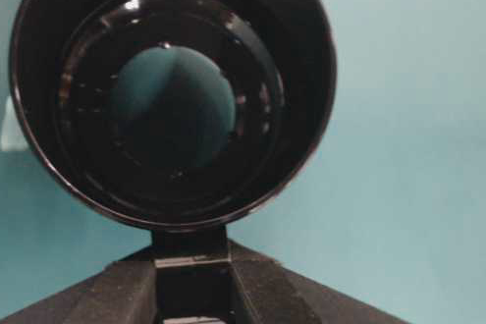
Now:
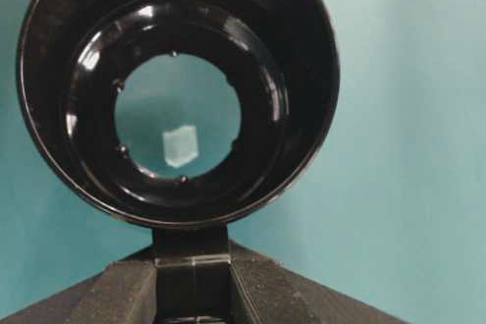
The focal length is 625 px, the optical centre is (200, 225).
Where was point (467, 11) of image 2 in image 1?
out of view
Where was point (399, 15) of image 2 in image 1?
out of view
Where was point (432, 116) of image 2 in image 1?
out of view
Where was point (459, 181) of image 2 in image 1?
out of view
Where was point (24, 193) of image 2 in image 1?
out of view
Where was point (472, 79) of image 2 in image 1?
out of view
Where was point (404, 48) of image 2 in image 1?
out of view
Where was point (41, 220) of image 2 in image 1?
out of view
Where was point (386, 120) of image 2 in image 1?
out of view
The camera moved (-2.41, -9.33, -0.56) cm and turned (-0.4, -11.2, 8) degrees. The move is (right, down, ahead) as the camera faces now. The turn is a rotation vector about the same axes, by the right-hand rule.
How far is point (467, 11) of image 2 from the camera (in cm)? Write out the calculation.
Same point in image 1: out of view, so can't triangulate
Estimated depth ≈ 21.6 cm
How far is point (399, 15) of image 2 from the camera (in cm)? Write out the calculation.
Same point in image 1: out of view, so can't triangulate
Estimated depth ≈ 21.6 cm
